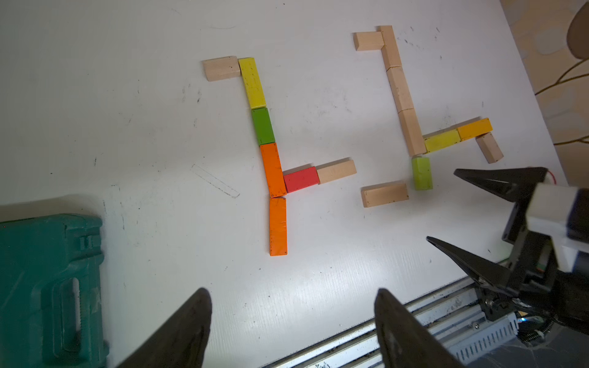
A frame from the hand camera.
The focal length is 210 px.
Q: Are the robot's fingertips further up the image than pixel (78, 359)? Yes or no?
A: yes
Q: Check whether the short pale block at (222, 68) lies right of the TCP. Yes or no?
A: no
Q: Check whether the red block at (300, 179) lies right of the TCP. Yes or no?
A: yes
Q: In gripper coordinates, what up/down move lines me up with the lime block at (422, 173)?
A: down by 7.5 cm
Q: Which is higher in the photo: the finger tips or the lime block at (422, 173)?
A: the lime block at (422, 173)
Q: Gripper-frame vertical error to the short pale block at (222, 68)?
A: up by 9.4 cm
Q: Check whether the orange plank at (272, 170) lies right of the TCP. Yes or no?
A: no
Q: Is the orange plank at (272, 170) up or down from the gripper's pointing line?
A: down
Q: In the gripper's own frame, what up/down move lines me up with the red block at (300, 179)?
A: down by 6.7 cm
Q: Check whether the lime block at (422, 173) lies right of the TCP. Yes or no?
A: yes
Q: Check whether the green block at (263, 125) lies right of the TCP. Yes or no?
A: no
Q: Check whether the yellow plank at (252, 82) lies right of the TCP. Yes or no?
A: no
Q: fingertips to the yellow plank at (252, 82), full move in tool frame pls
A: left by 7.3 cm / up by 7.3 cm / forward by 34.5 cm
